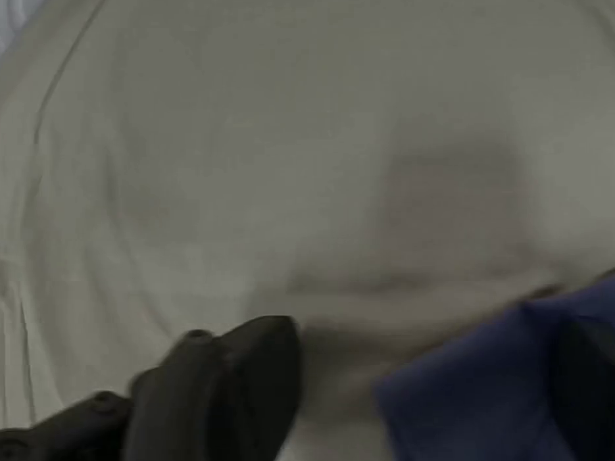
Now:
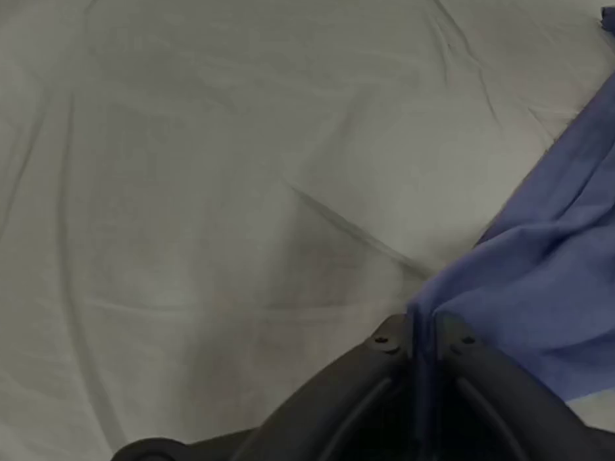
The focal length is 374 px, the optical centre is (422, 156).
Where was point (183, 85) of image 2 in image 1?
[131, 278]
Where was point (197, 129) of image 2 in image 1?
hidden
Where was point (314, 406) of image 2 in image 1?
on the gripper
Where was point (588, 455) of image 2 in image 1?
on the gripper
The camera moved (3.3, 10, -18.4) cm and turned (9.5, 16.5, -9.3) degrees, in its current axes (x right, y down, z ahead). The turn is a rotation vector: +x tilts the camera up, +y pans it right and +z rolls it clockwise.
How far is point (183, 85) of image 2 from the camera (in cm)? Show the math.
In image 1: (131, 278)
Lens distortion: too large to triangulate
Depth ≈ 25.6 cm
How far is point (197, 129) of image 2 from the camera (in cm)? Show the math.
In image 1: hidden, so can't triangulate
Depth ≈ 23.1 cm
